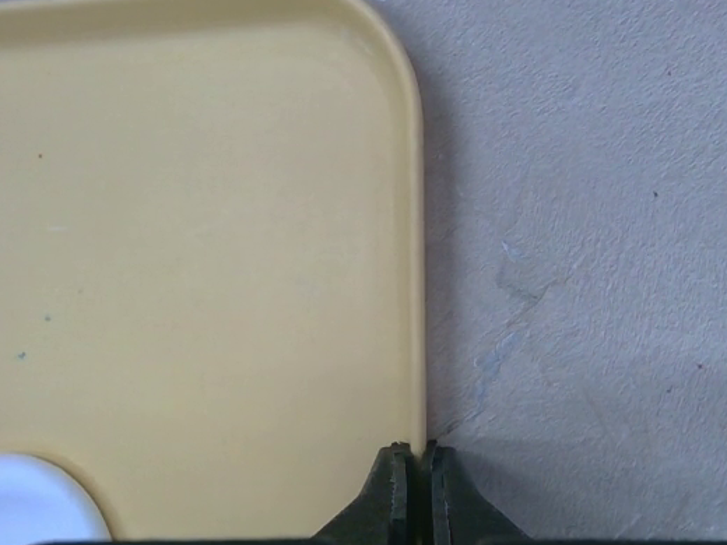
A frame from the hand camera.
sideways move needed to align with the yellow tray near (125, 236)?
=> 8.0 centimetres left
Tell me the along-axis distance from the gripper's tips to the yellow tray.
=> ~4.9 centimetres
